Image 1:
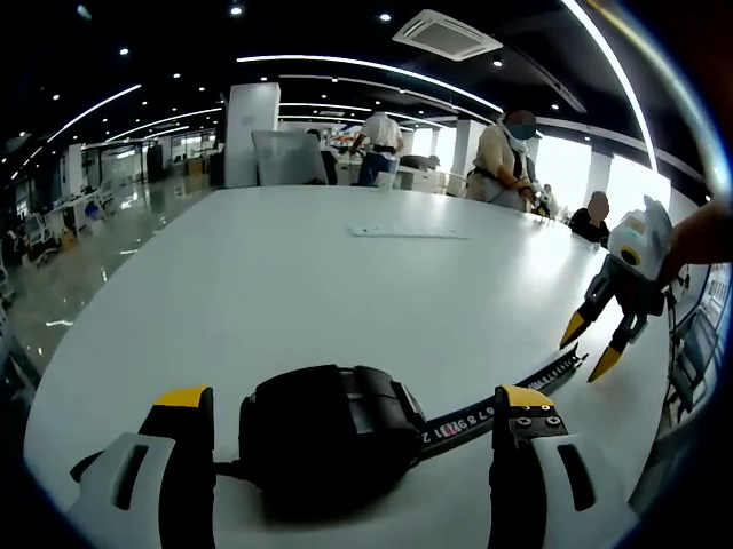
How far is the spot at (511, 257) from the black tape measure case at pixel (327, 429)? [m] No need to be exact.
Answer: 0.6
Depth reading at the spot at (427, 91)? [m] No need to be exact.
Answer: 3.5
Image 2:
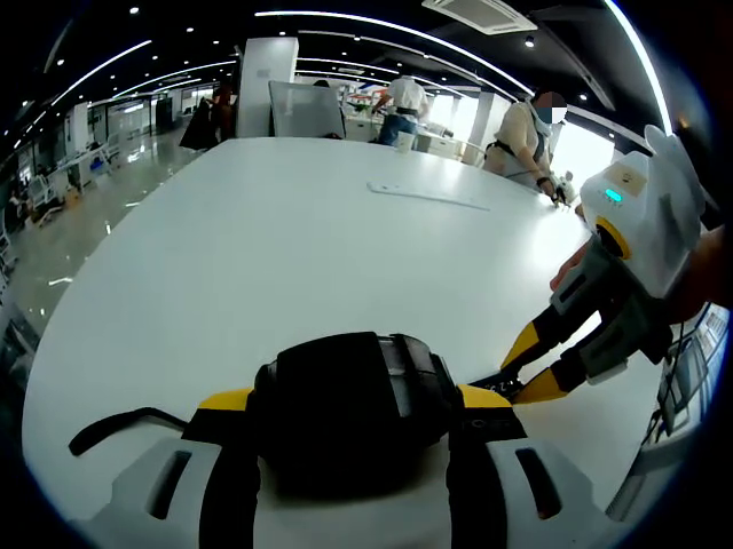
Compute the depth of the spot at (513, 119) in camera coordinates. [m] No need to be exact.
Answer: 0.9
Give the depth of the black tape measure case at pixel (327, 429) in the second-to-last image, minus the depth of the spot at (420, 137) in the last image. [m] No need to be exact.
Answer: -2.1
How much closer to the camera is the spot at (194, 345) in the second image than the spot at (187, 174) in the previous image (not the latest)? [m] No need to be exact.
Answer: 3.4
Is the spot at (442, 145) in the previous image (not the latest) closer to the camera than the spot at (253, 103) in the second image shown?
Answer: Nope.
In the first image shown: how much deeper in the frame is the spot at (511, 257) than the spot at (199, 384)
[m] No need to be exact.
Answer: 0.3
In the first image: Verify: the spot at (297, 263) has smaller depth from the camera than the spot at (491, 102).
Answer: Yep.
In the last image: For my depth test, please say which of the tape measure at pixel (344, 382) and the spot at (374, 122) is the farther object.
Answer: spot at (374, 122)
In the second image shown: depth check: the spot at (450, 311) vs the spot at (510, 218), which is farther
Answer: spot at (510, 218)
